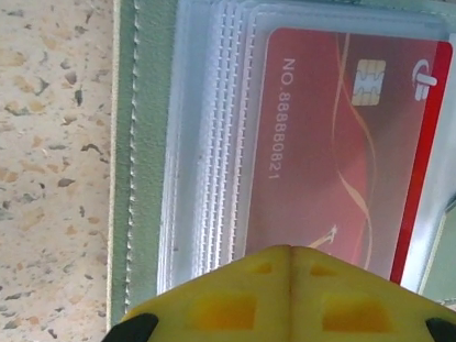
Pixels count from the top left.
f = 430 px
Q: In the wrist cam, what up/down offset separates the end effector's pointing axis from the card holder at pixel (144, 149)?
(A) down by 0.024 m
(B) up by 0.024 m
A: (B)
Q: Is the card holder at pixel (144, 149) left or right of the gripper, and by how much?
(A) right by 0.032 m
(B) left by 0.032 m
A: (B)
Q: How much does the wrist need to advance for the fingertips to be even with the card holder at pixel (144, 149) (m)?
A: 0.010 m
